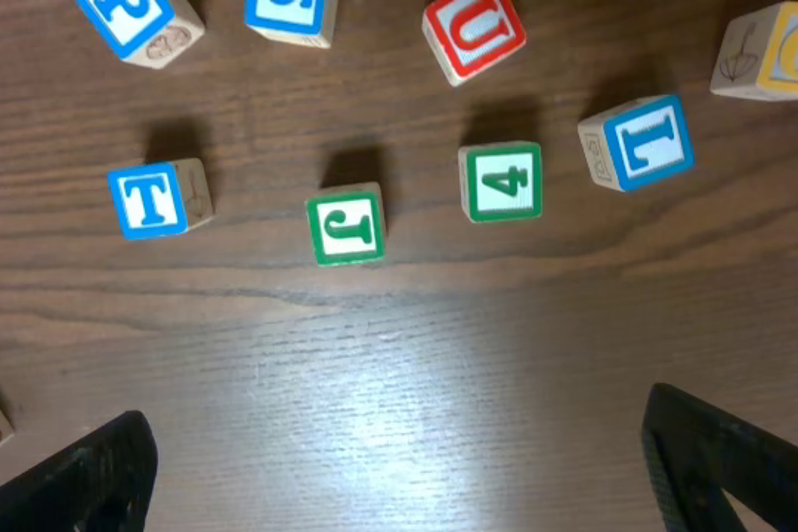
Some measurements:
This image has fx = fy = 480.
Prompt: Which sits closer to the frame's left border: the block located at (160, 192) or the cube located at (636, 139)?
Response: the block

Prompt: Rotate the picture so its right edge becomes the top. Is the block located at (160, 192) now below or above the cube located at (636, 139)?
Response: below

